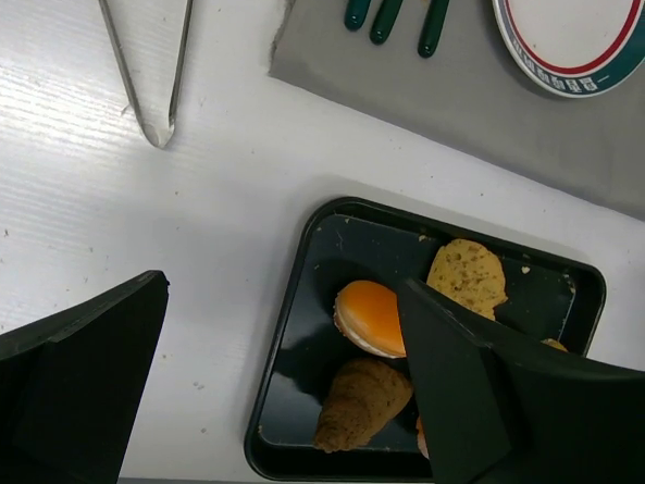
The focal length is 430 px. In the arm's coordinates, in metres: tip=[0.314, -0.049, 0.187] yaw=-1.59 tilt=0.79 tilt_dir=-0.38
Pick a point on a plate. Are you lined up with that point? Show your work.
Plate: at (571, 24)
Going straight down, the gripper lands at: (208, 223)
Gap right in the image ≈ 0.313 m
Gap up in the image ≈ 0.168 m
Image right, in the arm's axes = (cos(yaw), sin(yaw)) = (cos(-1.59), sin(-1.59)) = (-0.019, -1.000)
Image up, in the arm's axes = (-sin(yaw), cos(yaw)) = (1.000, -0.019)
Move = gap right × image right + gap up × image up = 0.313 × (-0.019, -1.000) + 0.168 × (1.000, -0.019) = (0.162, -0.316) m
New position = tip + move = (0.314, -0.049) + (0.162, -0.316) = (0.476, -0.365) m
Length of the move = √(0.162² + (-0.316)²) = 0.355 m
Lined up (within 0.02 m)? 0.355 ≥ 0.02, so no
